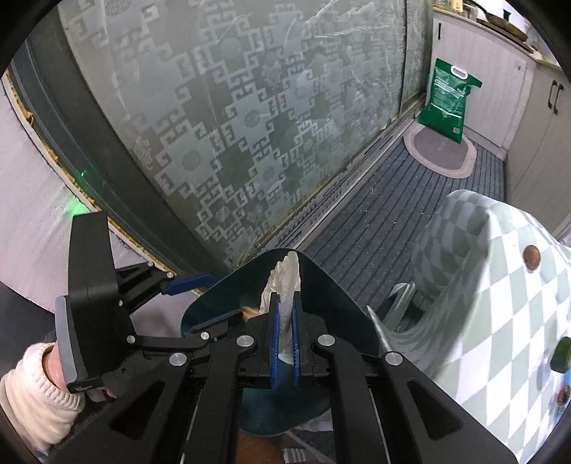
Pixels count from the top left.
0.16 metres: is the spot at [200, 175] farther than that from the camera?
Yes.
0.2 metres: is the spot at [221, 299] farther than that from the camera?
Yes.
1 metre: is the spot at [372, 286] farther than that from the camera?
No.
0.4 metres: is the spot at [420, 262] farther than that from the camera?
No.
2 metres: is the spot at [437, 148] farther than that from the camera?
No.
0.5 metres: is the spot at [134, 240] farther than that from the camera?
No.
